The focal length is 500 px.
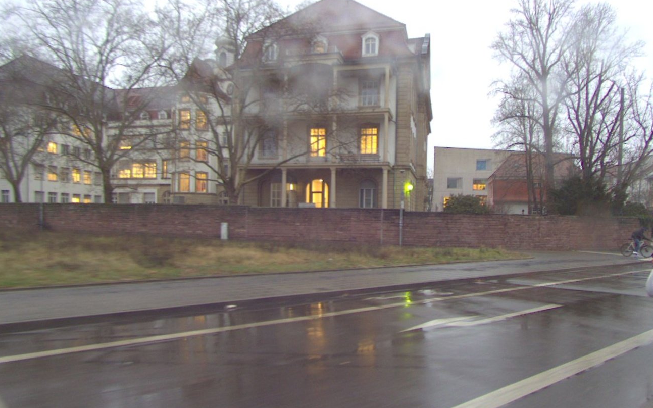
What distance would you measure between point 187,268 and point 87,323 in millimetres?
5392

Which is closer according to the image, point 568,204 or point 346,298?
point 346,298

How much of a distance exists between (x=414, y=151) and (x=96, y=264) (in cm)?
4319

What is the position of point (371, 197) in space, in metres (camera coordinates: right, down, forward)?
(4.09, -0.57, 45.70)

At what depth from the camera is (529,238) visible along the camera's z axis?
33169 mm

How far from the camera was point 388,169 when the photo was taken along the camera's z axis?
138 ft

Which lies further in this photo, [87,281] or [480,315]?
[87,281]

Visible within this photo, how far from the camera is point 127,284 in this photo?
10752mm

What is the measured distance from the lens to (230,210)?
34.5 metres

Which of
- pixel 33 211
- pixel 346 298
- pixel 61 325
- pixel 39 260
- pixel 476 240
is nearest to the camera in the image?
pixel 61 325

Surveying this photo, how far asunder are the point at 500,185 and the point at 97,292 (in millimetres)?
67598

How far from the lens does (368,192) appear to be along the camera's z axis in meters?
45.8

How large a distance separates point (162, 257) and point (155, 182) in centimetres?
6372

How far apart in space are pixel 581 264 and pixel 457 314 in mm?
14123

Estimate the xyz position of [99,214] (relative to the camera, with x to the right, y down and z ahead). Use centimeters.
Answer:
(-1749, 75, 3791)

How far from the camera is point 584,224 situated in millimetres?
34789

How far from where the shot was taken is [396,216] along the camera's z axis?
32.2 metres

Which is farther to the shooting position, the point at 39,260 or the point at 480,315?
the point at 39,260

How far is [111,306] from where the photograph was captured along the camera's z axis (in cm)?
840

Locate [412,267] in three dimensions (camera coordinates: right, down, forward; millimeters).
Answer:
(2861, 2054, 16715)

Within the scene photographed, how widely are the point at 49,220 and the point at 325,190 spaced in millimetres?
23579

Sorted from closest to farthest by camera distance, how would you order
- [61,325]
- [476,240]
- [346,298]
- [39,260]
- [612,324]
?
[61,325] → [612,324] → [346,298] → [39,260] → [476,240]

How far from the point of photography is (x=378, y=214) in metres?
32.3
